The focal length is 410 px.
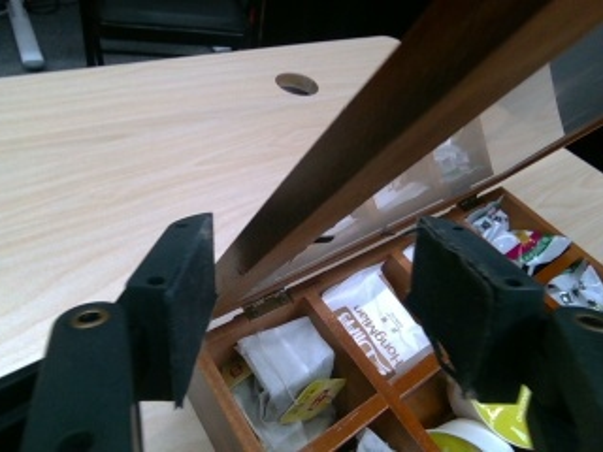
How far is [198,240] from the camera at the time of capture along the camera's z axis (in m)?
0.091

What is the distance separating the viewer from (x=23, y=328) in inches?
8.20

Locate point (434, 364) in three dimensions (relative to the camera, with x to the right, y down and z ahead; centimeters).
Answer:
(6.2, 6.5, 19.6)

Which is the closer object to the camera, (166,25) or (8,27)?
(166,25)

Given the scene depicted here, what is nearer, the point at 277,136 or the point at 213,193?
the point at 213,193

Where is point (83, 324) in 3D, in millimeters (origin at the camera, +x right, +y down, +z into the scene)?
(-36, 16, 66)

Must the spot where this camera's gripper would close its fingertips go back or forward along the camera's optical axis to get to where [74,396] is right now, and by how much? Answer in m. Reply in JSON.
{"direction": "back", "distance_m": 0.062}

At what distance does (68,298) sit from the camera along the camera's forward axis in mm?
226

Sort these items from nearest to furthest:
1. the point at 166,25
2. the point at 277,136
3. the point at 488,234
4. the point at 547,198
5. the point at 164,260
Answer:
1. the point at 164,260
2. the point at 488,234
3. the point at 277,136
4. the point at 547,198
5. the point at 166,25

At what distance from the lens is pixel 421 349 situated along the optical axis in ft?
0.712

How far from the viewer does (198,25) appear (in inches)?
37.49

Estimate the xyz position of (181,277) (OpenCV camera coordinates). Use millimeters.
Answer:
(-23, 10, 78)

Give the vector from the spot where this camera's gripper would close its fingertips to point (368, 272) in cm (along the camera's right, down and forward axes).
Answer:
(3.4, 1.8, 11.9)

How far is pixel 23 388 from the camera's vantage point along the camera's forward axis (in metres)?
0.063

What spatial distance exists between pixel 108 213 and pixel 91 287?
60 mm

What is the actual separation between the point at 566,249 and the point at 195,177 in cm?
26.7

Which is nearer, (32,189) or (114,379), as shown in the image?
(114,379)

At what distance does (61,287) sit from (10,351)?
0.042m

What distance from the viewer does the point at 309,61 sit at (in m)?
0.508

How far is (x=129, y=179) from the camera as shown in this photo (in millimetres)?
299

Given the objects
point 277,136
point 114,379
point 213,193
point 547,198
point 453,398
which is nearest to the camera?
point 114,379

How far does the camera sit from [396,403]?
177 millimetres

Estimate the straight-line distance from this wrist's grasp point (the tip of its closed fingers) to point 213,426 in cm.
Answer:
11.1

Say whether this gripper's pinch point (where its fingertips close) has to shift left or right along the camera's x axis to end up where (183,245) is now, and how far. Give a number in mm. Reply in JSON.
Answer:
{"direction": "left", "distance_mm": 29}

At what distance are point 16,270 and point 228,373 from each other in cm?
14.6

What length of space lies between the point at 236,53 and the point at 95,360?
1.557 feet

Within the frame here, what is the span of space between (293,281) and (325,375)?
0.047 meters
